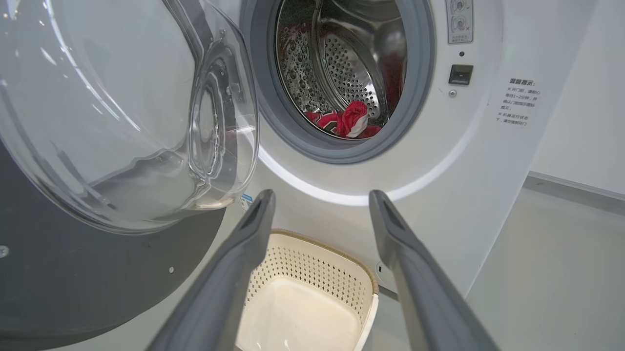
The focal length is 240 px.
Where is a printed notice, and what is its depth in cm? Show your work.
Pixel: (521, 96)
Endpoints: (512, 125), (523, 79)
Apparent size = √((523 - 512)² + (125 - 79)²) = 47 px
Real size ≈ 4.4 cm
Depth = focal length · real size / apparent size = 240 · 4.4 / 47 = 22.5 cm
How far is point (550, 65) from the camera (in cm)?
19.8
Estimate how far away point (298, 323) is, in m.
0.466
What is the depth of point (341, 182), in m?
0.432
